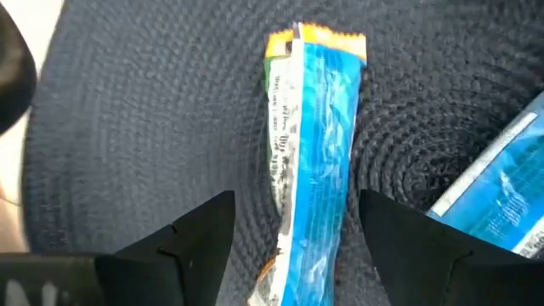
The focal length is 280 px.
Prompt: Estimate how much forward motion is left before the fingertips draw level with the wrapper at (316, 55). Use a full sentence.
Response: The fingertips would draw level with the wrapper at (316, 55) after a forward move of 0.9 cm.

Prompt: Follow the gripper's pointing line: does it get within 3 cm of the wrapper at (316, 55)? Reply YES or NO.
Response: NO

